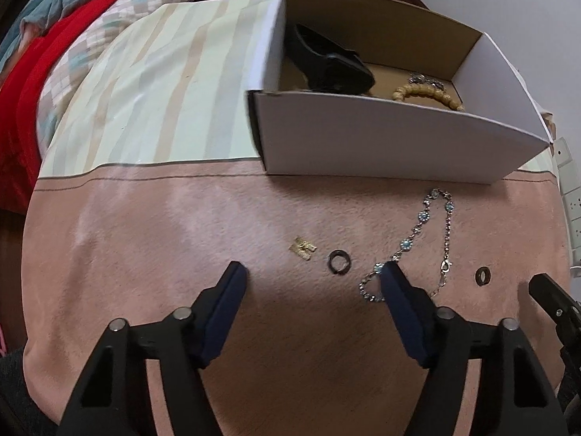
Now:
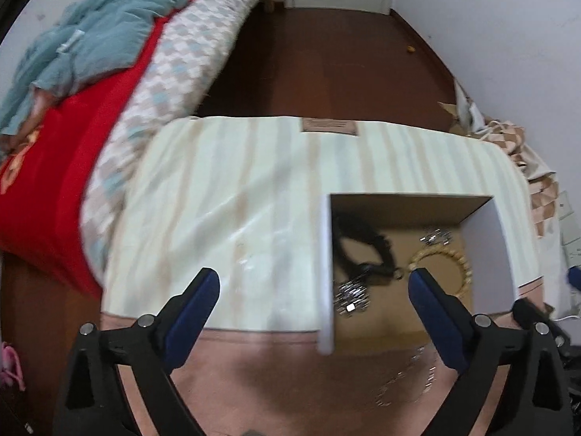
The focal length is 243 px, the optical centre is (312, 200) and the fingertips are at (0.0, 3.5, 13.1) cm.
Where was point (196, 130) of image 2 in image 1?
[169, 10]
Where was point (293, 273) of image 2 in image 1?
[242, 92]
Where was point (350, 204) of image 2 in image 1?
[314, 7]
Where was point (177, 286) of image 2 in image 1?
[109, 124]
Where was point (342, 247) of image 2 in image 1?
[302, 43]
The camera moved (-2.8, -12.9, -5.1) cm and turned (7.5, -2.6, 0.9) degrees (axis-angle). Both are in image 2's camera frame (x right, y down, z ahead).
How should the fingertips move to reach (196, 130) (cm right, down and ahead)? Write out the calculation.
Same point in image 1: (169, 10)
Lens distortion: too large to triangulate
Estimated depth ≈ 29.8 cm
Right of the camera ≈ -16.1 cm
Down from the camera ≈ -9.6 cm
Offset = (right, down, depth) - fingertips = (-16.1, -9.6, 29.8) - (0.0, 3.5, 13.1) = (-16.1, -13.1, 16.7) cm
Between the fingers? no
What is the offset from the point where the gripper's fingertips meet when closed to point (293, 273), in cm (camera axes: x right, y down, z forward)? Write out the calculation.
Same point in image 1: (242, 92)
Lens distortion: too large to triangulate
Estimated depth ≈ 22.6 cm
Right of the camera ≈ -1.9 cm
Down from the camera ≈ 7.0 cm
Offset = (right, down, depth) - fingertips = (-1.9, 7.0, 22.6) - (0.0, 3.5, 13.1) = (-1.9, 3.5, 9.5) cm
Between the fingers? no
